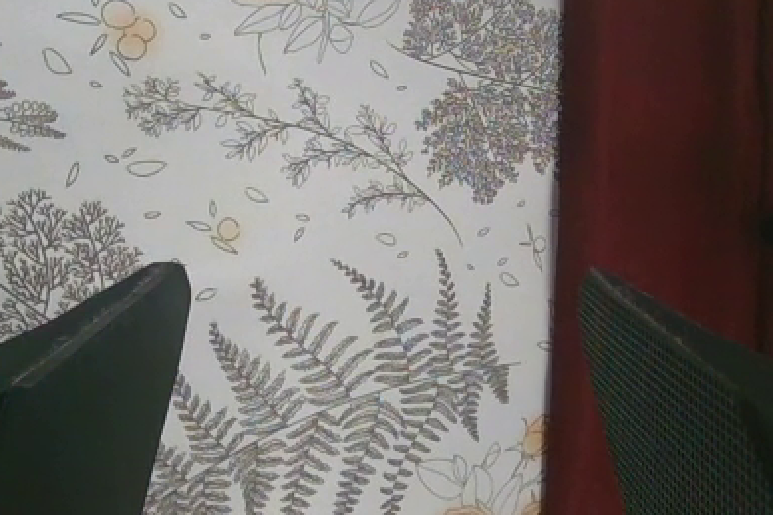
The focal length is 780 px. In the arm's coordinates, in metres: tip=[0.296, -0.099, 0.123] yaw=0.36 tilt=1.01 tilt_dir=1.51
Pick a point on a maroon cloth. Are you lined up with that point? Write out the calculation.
Maroon cloth: at (720, 70)
Spot straight below the gripper: (189, 246)
Error right in the image ≈ 0.248 m
Error up in the image ≈ 0.075 m
Image right, in the arm's axes = (cos(yaw), sin(yaw)) = (cos(0.36), sin(0.36)) = (0.936, 0.352)
Image up, in the arm's axes = (-sin(yaw), cos(yaw)) = (-0.352, 0.936)
Move = error right · image right + error up · image up = 0.248 · (0.936, 0.352) + 0.075 · (-0.352, 0.936) = (0.206, 0.157) m
Target = tip + move = (0.296, -0.099) + (0.206, 0.157) = (0.502, 0.058) m
Distance to move = √(0.206² + 0.157²) = 0.259 m
Lined up (within 0.02 m)? 0.259 ≥ 0.02, so no
